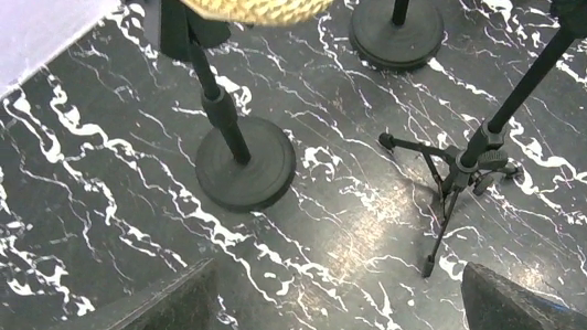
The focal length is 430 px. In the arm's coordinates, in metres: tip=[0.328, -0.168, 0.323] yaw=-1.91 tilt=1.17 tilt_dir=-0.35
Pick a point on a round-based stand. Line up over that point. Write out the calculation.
Round-based stand: at (248, 188)
Spot straight below the gripper: (333, 326)
Gap right in the image ~ -0.093 m
Gap up in the image ~ 0.142 m
Image right, in the arm's axes = (cos(yaw), sin(yaw)) = (cos(-1.91), sin(-1.91)) = (-0.333, -0.943)
Image up, in the arm's axes = (-sin(yaw), cos(yaw)) = (0.943, -0.333)
Move = gap right * image right + gap up * image up = -0.093 * (-0.333, -0.943) + 0.142 * (0.943, -0.333) = (0.165, 0.040) m
Target = tip + move = (0.328, -0.168) + (0.165, 0.040) = (0.493, -0.128) m
Distance to move = sqrt(0.165**2 + 0.040**2) = 0.170 m
Lined up before the move (within 0.02 m)? 0.170 >= 0.02, so no
